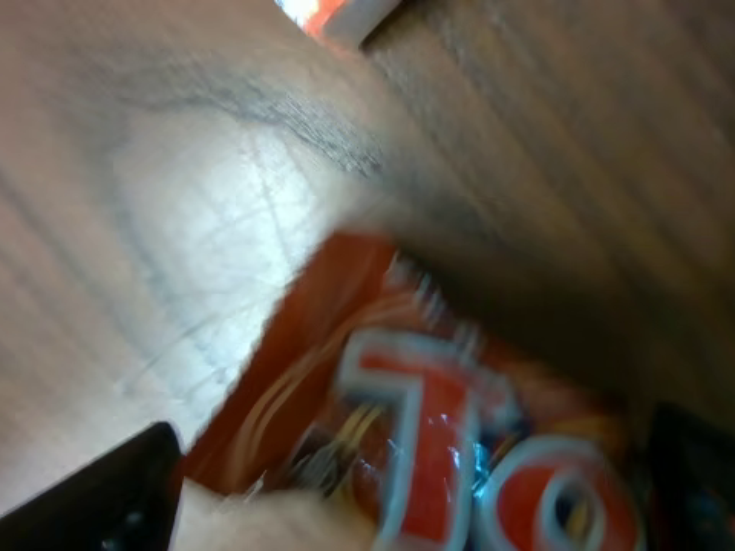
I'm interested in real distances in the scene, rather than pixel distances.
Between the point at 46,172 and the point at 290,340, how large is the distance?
0.07 m

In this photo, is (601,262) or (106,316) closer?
(601,262)

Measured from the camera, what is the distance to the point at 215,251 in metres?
0.11

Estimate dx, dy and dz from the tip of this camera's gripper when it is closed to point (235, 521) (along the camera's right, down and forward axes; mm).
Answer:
(-41, 30, 38)

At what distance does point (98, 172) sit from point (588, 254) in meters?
0.10

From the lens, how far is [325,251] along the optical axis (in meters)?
0.10

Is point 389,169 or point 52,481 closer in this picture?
point 389,169

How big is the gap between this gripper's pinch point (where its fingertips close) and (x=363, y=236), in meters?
0.04

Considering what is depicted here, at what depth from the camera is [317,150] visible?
0.321 feet

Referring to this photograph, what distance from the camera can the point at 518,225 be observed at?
9.3cm

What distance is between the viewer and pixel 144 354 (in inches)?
4.83

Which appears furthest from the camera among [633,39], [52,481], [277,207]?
[52,481]

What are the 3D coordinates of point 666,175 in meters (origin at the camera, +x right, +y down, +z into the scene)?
(0.053, -0.018, 0.085)

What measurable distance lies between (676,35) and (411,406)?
75mm

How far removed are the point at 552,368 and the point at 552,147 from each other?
45 millimetres

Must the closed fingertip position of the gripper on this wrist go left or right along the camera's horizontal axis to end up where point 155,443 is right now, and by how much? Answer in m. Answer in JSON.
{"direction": "left", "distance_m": 0.041}

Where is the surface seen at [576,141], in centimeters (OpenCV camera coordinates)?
(3.8, -2.4, 8.6)

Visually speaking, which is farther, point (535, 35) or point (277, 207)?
point (277, 207)

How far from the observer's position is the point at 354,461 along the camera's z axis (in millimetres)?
79

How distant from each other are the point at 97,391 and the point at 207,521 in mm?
45

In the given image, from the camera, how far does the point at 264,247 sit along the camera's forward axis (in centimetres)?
10.7

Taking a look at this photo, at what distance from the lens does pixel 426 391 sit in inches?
3.15

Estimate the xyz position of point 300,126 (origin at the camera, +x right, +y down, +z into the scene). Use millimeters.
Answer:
(-13, -29, 97)

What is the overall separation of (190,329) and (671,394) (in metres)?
0.10

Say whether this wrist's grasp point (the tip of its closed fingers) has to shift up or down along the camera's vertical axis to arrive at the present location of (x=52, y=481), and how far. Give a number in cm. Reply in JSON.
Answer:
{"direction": "down", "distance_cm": 2.3}

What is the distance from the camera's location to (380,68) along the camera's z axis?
0.09 metres

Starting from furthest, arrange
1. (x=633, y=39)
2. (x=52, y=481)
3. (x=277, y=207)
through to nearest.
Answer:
(x=52, y=481)
(x=277, y=207)
(x=633, y=39)
